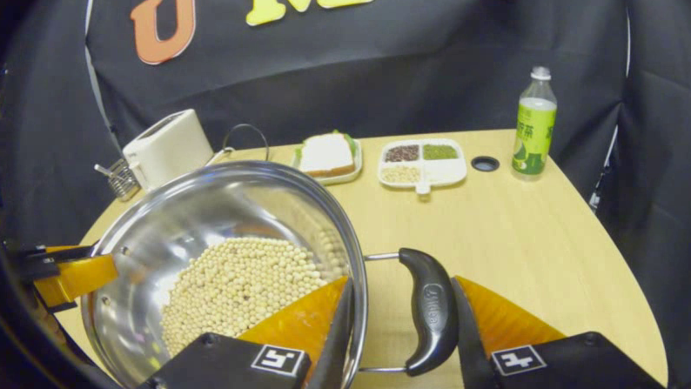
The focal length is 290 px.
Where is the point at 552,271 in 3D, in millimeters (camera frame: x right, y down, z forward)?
(245, 116, 263)

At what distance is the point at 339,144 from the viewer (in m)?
0.583

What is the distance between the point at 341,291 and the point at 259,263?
0.125m

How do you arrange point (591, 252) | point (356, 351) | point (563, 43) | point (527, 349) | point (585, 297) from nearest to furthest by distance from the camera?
point (527, 349) < point (356, 351) < point (585, 297) < point (591, 252) < point (563, 43)

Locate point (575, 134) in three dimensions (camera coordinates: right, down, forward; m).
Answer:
(0.682, -0.195, 0.612)

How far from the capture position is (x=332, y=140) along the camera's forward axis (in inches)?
23.48

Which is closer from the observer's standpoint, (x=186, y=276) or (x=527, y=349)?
(x=527, y=349)

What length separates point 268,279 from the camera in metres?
0.214

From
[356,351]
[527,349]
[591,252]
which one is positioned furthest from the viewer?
[591,252]

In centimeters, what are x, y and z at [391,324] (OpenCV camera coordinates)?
(4.3, 16.3, 27.7)

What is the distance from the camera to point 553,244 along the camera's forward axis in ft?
0.960

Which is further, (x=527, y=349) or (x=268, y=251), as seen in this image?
(x=268, y=251)

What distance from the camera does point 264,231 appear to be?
24.6 centimetres

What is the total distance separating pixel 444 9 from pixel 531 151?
0.468 m

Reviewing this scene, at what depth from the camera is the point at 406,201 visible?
17.57 inches

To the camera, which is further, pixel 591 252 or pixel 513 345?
pixel 591 252

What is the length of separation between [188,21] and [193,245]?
2.601 ft

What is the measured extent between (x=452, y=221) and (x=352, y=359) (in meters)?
0.328

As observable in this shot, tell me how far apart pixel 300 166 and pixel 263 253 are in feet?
1.076

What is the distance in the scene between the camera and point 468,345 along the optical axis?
7.8 cm

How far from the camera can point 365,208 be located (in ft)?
1.503

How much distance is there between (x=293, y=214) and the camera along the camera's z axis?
225 millimetres

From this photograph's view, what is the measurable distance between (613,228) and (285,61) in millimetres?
1221
